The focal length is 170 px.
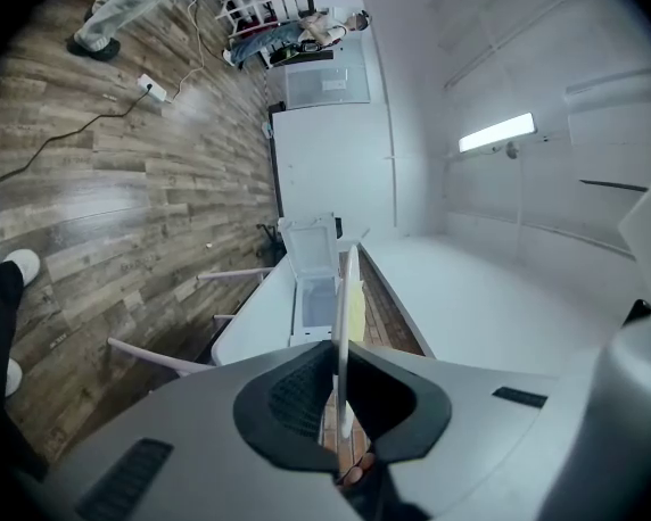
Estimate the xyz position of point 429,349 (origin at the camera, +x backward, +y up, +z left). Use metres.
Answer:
(-0.732, -0.457, -0.520)

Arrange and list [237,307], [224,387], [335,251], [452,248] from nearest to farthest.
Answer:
[224,387] < [335,251] < [237,307] < [452,248]

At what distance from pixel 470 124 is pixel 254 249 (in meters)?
3.878

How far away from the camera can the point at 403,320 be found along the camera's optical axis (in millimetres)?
1150

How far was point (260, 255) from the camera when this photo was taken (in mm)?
2159

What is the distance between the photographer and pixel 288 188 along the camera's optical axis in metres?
2.867

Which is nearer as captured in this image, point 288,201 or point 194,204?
point 194,204

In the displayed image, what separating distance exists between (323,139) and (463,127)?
251.0 centimetres

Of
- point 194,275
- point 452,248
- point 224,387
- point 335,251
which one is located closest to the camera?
point 224,387

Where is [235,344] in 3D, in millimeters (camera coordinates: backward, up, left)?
(-356, -195, 211)

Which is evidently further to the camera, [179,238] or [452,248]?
[452,248]

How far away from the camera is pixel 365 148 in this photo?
261.0 centimetres

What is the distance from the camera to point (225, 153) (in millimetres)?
1405

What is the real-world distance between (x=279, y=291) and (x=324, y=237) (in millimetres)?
308

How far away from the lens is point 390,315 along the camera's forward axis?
4.037 feet

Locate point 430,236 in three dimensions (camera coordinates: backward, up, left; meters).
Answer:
(-2.842, 0.447, -1.939)

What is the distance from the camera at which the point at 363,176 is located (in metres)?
2.760

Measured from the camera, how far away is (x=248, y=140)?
185.4 cm

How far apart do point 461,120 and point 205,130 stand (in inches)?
148.70

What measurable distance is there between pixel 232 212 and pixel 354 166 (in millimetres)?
2151

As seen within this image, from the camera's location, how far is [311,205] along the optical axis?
2943 millimetres

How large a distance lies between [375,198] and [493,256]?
2034 millimetres

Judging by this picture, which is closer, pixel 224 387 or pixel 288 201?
pixel 224 387
